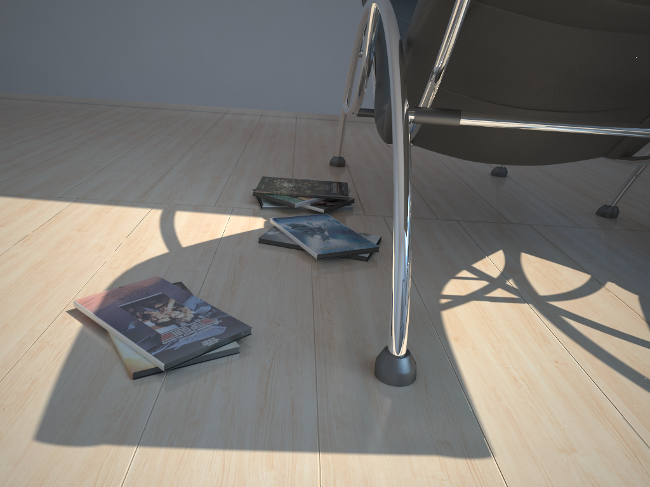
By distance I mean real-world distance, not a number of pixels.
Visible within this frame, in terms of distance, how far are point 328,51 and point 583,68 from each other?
2.96 metres

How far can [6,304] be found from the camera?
3.70ft

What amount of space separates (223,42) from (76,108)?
1.06 metres

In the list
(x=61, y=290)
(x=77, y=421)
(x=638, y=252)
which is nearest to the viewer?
(x=77, y=421)

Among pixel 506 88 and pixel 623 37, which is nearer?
pixel 623 37

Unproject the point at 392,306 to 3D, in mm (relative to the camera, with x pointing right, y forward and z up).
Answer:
(116, 970, -109)

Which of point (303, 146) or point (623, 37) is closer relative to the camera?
point (623, 37)

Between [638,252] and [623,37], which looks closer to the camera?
[623,37]

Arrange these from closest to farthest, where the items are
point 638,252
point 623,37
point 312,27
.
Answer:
point 623,37 < point 638,252 < point 312,27

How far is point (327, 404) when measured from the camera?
891mm

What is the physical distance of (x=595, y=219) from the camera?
2044 mm

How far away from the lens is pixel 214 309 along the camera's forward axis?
111cm

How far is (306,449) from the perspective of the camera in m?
0.79

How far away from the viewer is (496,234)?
1788 mm

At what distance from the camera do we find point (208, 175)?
2.25 m

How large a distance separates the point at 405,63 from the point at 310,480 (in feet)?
2.86

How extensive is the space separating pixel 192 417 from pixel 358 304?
50cm

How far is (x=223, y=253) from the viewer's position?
4.80 feet

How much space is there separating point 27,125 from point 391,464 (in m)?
2.92

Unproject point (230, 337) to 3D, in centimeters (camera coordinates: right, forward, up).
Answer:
(-17, 102, -17)

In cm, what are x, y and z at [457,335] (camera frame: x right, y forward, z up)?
(27, 114, -19)

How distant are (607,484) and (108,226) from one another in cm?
136

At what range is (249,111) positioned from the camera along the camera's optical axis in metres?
4.00
